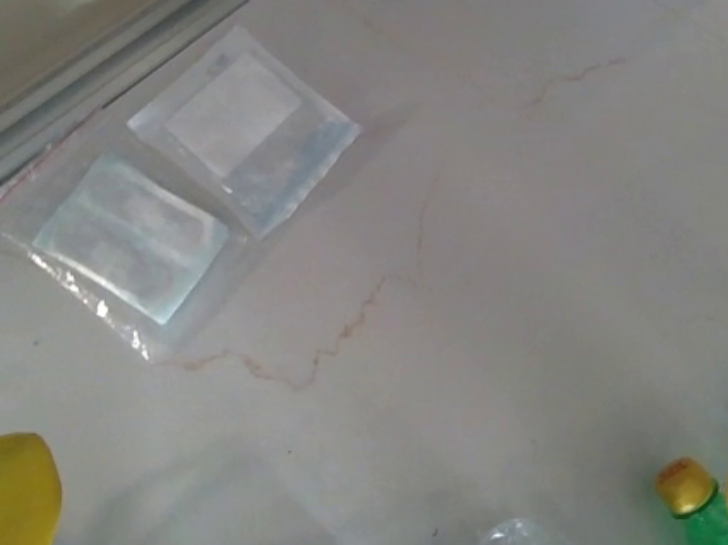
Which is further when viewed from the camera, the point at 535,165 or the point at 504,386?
the point at 535,165

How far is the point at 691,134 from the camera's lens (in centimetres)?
47.6

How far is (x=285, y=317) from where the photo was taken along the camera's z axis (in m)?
0.398

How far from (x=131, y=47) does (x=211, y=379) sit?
215mm

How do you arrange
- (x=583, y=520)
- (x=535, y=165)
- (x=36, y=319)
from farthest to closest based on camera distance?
1. (x=535, y=165)
2. (x=583, y=520)
3. (x=36, y=319)

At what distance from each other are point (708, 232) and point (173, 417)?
37.0cm

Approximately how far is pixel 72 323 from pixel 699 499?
0.359 meters

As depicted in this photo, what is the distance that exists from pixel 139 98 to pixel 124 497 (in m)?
0.227

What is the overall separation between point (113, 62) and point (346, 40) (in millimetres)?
150

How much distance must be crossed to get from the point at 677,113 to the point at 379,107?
0.223 meters

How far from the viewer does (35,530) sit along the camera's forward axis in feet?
0.307

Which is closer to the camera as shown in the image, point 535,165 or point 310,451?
point 310,451

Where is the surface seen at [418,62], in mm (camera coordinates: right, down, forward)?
(37, -143, 447)

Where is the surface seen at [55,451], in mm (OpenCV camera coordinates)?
(-161, 93, 364)

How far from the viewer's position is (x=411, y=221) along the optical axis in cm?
42.4

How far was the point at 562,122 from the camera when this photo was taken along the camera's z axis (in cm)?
45.8

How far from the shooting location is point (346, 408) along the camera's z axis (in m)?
0.394

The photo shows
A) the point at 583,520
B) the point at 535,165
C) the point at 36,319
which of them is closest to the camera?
the point at 36,319

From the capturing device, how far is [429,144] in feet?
1.433

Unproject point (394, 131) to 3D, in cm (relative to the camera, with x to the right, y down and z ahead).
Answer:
(2.0, -9.3, 43.4)

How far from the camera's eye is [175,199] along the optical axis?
39.2 cm

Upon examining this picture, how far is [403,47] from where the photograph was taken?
1.469 feet
